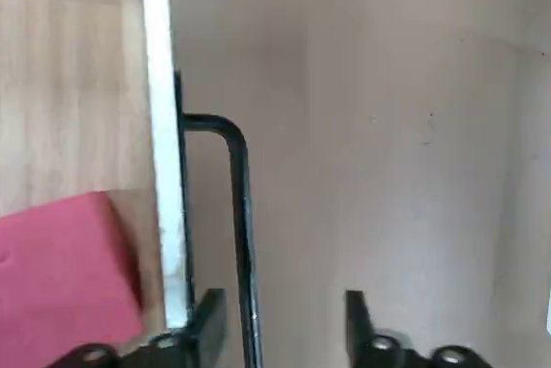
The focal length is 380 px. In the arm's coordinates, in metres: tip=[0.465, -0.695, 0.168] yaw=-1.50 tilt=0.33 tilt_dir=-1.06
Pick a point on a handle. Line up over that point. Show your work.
Handle: pixel (243, 236)
Where the gripper would land: (240, 247)
Offset right in the picture ≈ -0.011 m
Offset up in the picture ≈ 0.023 m
Picture right, in the arm's axes = (cos(yaw), sin(yaw)) = (cos(-1.50), sin(-1.50)) = (0.071, -0.997)
Picture up, in the arm's axes = (-sin(yaw), cos(yaw)) = (0.997, 0.071)
Move = offset right × picture right + offset up × picture up = -0.011 × (0.071, -0.997) + 0.023 × (0.997, 0.071) = (0.022, 0.013) m
Target = tip + move = (0.465, -0.695) + (0.022, 0.013) = (0.487, -0.682) m
Distance to move = √(0.022² + 0.013²) = 0.026 m
Lined up already (within 0.02 m)? 0.026 ≥ 0.02, so no
